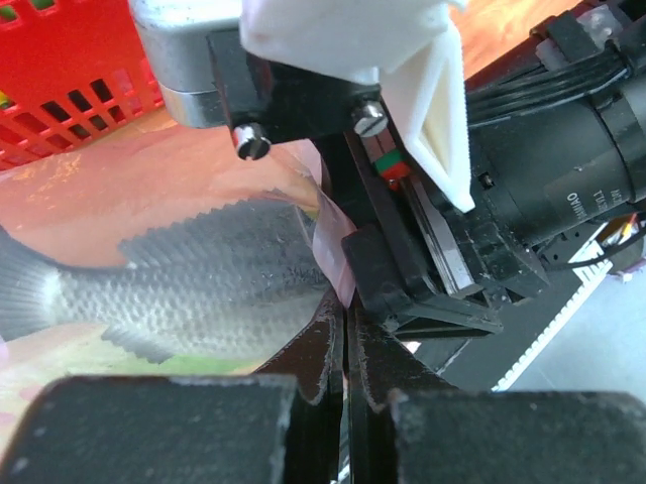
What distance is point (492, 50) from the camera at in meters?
0.469 m

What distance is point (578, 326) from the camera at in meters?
0.454 m

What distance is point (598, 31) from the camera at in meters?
0.111 m

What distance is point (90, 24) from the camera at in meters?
0.216 m

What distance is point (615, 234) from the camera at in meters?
0.486 m

